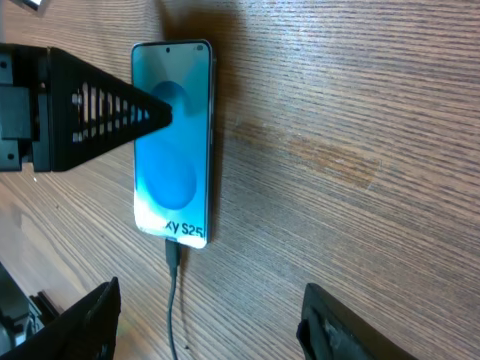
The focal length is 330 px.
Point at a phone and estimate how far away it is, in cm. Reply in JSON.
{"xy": [172, 65], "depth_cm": 22.0}
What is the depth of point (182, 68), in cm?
21.6
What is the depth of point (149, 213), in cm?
26.0
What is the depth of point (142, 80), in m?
0.236
